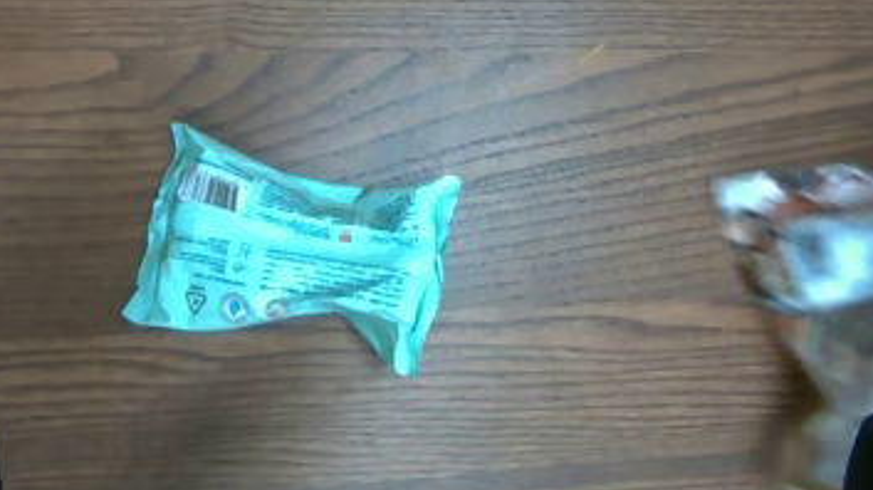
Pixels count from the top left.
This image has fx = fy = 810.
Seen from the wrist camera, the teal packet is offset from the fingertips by 2.1 in to the left.
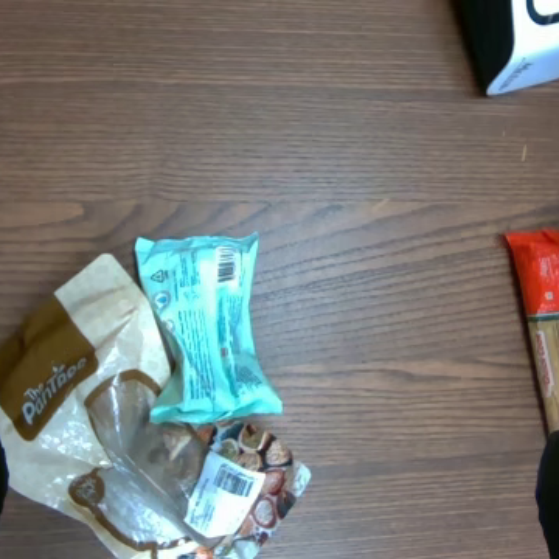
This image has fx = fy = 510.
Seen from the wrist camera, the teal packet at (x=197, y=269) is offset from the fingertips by 1.8 in to the left.
